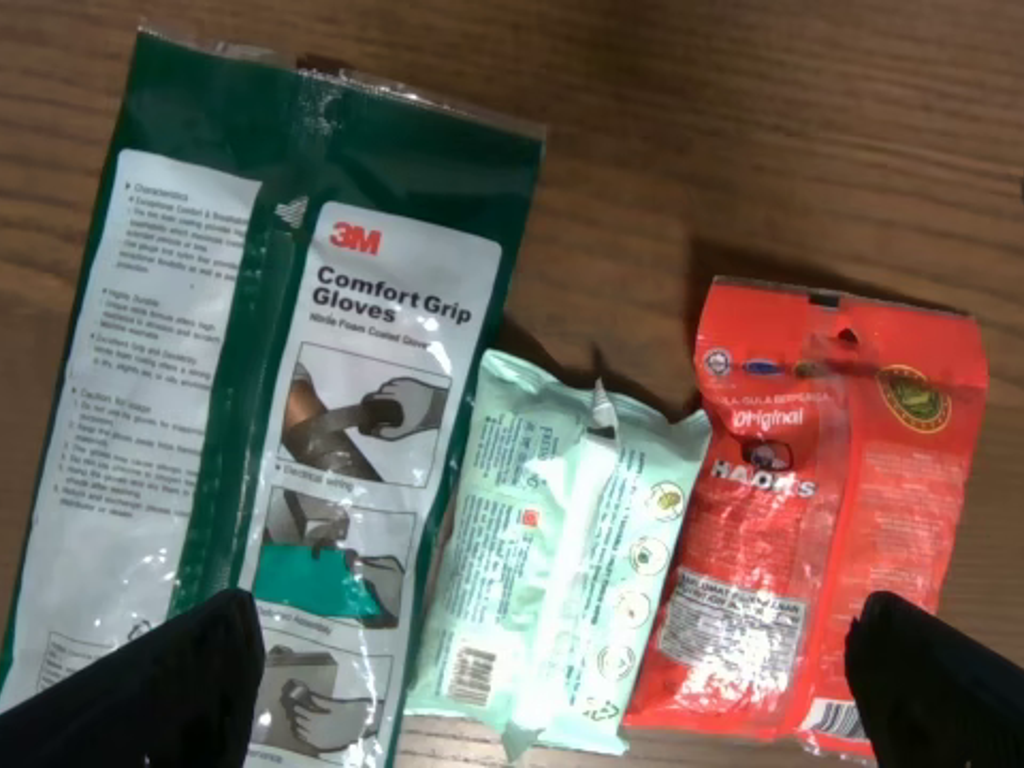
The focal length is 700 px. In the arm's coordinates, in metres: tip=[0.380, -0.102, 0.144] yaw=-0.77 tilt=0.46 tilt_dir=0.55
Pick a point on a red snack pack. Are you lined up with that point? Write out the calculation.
Red snack pack: at (841, 376)
Spot straight below the gripper: (498, 484)
Gap right in the image ≈ 0.113 m
Gap up in the image ≈ 0.036 m
Image right, in the arm's axes = (cos(yaw), sin(yaw)) = (cos(-0.77), sin(-0.77)) = (0.718, -0.696)
Image up, in the arm's axes = (-sin(yaw), cos(yaw)) = (0.696, 0.718)
Move = gap right × image right + gap up × image up = 0.113 × (0.718, -0.696) + 0.036 × (0.696, 0.718) = (0.106, -0.053) m
New position = tip + move = (0.380, -0.102) + (0.106, -0.053) = (0.486, -0.155) m
Distance to move = √(0.106² + (-0.053)²) = 0.119 m
Lined up (within 0.02 m)? 0.119 ≥ 0.02, so no
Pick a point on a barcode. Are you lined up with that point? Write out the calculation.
Barcode: at (472, 670)
Spot straight below the gripper: (498, 484)
Gap right in the image ≈ -0.009 m
Gap up in the image ≈ -0.063 m
Image right, in the arm's axes = (cos(yaw), sin(yaw)) = (cos(-0.77), sin(-0.77)) = (0.718, -0.696)
Image up, in the arm's axes = (-sin(yaw), cos(yaw)) = (0.696, 0.718)
Move = gap right × image right + gap up × image up = -0.009 × (0.718, -0.696) + (-0.063) × (0.696, 0.718) = (-0.050, -0.039) m
New position = tip + move = (0.380, -0.102) + (-0.050, -0.039) = (0.330, -0.141) m
Distance to move = √((-0.050)² + (-0.039)²) = 0.063 m
Lined up (within 0.02 m)? 0.063 ≥ 0.02, so no
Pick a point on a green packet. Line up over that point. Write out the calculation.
Green packet: at (581, 466)
Spot straight below the gripper: (498, 484)
Gap right in the image ≈ 0.026 m
Gap up in the image ≈ 0.006 m
Image right, in the arm's axes = (cos(yaw), sin(yaw)) = (cos(-0.77), sin(-0.77)) = (0.718, -0.696)
Image up, in the arm's axes = (-sin(yaw), cos(yaw)) = (0.696, 0.718)
Move = gap right × image right + gap up × image up = 0.026 × (0.718, -0.696) + 0.006 × (0.696, 0.718) = (0.023, -0.014) m
New position = tip + move = (0.380, -0.102) + (0.023, -0.014) = (0.403, -0.116) m
Distance to move = √(0.023² + (-0.014)²) = 0.027 m
Lined up before moving (within 0.02 m)? 0.027 ≥ 0.02, so no
